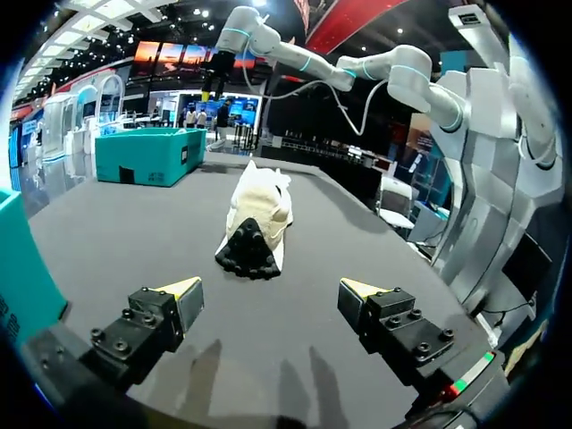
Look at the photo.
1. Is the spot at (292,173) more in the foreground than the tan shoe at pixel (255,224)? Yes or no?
no
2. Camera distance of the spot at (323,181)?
approximately 30.8 inches
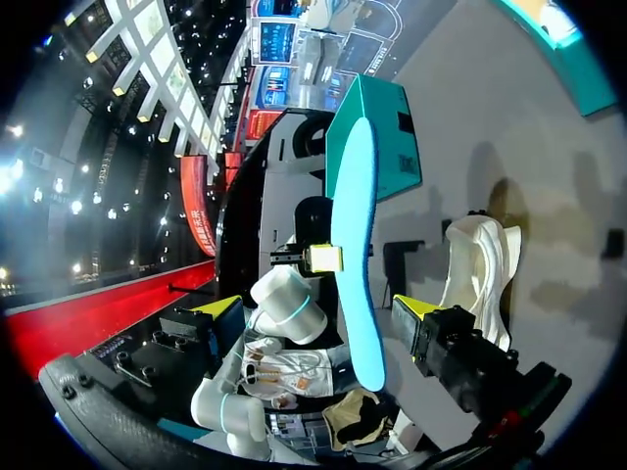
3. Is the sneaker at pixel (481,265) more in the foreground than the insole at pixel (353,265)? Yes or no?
no
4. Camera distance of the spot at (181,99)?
approximately 191.9 inches
